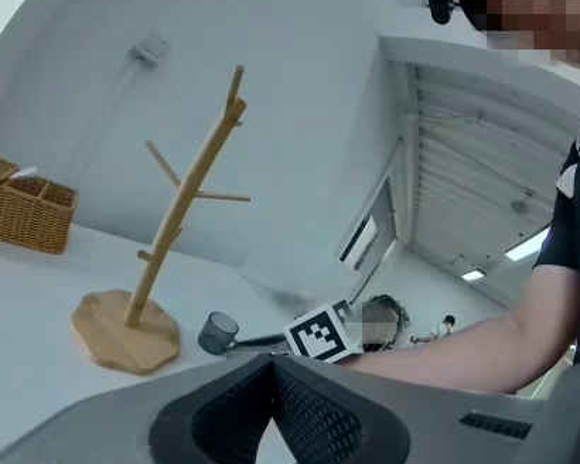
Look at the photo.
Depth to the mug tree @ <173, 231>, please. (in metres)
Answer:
0.236 m
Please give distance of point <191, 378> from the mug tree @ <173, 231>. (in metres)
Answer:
0.204 m
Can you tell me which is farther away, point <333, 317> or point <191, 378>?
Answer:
Point <333, 317>
